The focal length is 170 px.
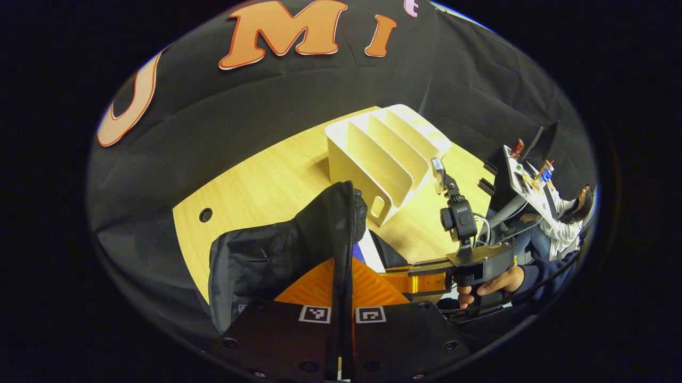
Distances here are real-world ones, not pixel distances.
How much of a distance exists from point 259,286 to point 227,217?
255mm

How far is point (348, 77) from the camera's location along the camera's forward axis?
20.76 inches

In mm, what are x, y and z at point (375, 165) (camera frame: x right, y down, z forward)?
(90, -84, 416)

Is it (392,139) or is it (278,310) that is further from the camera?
(392,139)

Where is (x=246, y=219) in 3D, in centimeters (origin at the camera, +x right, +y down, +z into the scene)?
(-25.2, 7.6, 40.8)

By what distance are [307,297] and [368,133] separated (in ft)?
1.596

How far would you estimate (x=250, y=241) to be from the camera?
0.324 meters

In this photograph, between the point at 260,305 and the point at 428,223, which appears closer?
the point at 260,305

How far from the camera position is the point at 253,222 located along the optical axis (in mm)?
405

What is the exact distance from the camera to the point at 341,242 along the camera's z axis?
0.414ft

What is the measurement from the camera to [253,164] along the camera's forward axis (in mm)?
541

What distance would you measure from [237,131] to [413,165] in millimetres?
540

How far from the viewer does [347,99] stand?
0.640m

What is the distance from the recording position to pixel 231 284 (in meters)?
0.253

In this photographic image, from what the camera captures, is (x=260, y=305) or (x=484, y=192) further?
(x=484, y=192)

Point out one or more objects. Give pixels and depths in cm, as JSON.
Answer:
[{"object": "black fabric schoolbag", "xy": [276, 250], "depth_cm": 32.4}, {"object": "light wooden table", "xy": [256, 186], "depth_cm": 48.0}, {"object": "cream slotted bookshelf", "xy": [383, 155], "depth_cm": 37.3}]

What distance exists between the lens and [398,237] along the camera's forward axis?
38.8 centimetres

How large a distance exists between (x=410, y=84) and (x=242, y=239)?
1188mm
